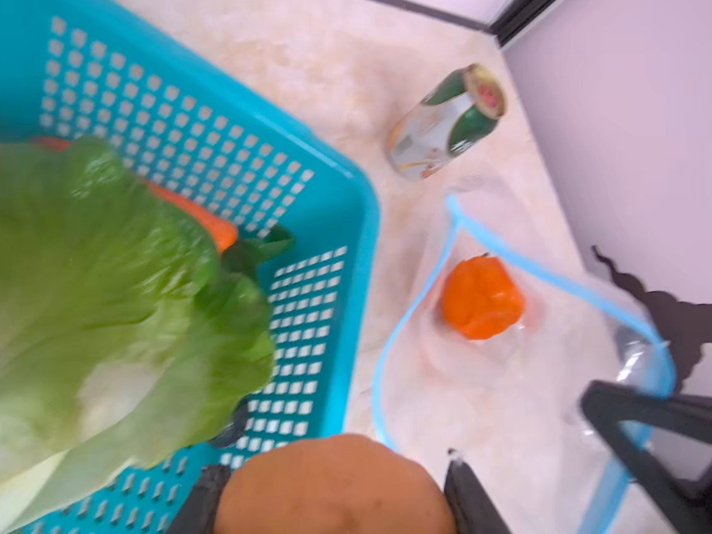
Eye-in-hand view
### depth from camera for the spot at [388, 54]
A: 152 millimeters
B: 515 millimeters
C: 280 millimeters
B

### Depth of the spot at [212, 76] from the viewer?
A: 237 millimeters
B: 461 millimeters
A

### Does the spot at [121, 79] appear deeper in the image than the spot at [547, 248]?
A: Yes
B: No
B

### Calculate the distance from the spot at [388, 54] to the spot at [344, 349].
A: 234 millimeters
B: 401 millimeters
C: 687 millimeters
B

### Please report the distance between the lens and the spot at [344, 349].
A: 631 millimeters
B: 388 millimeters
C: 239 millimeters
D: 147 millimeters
C

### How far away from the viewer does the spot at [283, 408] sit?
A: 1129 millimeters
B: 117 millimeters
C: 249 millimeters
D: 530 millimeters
C

